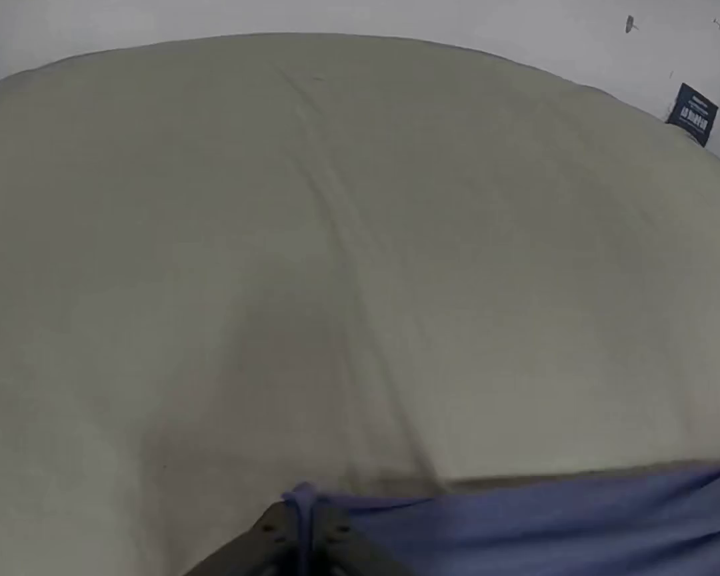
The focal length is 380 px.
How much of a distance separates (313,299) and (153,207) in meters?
0.12

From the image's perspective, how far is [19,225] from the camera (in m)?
0.19

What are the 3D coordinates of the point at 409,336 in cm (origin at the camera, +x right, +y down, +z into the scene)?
(2.3, 2.2, 17.6)

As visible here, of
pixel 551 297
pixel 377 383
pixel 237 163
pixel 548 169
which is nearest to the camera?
pixel 377 383

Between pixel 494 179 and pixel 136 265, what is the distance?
0.789 feet

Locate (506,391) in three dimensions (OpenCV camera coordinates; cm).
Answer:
(7.0, 4.7, 16.7)

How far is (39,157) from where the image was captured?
9.92 inches

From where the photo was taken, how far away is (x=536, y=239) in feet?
0.73

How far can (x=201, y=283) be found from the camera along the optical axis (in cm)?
17.8

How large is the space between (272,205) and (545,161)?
0.796 feet

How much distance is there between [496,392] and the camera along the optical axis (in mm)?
166

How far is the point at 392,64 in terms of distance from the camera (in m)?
0.46

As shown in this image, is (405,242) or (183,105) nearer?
(405,242)

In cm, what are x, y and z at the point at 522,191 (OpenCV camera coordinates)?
(11.8, -7.2, 25.8)

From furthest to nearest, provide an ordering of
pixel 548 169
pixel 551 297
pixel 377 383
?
pixel 548 169 > pixel 551 297 > pixel 377 383

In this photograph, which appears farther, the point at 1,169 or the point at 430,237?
the point at 1,169

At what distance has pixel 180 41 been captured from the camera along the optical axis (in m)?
0.59

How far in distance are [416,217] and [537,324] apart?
0.09 metres

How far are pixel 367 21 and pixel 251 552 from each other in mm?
802

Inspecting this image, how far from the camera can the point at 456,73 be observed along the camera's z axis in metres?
0.47

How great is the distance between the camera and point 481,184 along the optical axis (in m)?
0.25

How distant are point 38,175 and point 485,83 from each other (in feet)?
1.68

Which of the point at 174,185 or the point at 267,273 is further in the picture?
the point at 174,185
